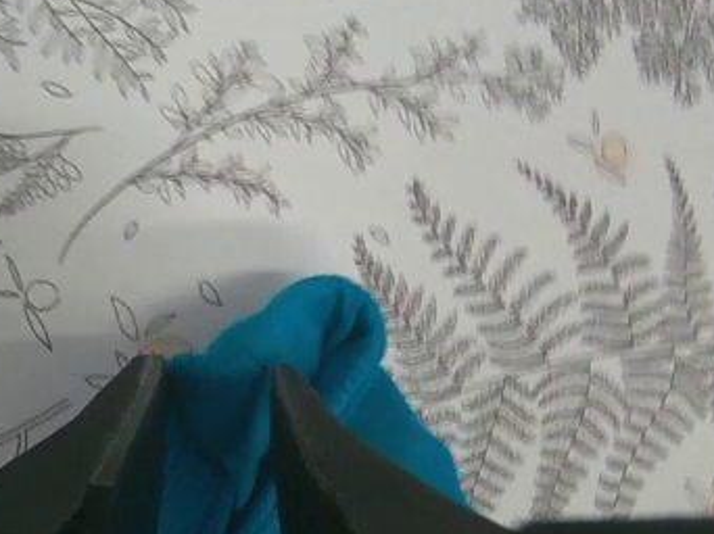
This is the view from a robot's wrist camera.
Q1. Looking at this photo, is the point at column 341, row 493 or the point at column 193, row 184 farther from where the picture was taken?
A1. the point at column 193, row 184

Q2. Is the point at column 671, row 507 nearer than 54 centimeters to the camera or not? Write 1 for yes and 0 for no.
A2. 1

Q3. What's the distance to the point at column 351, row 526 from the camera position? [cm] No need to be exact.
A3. 8 centimeters

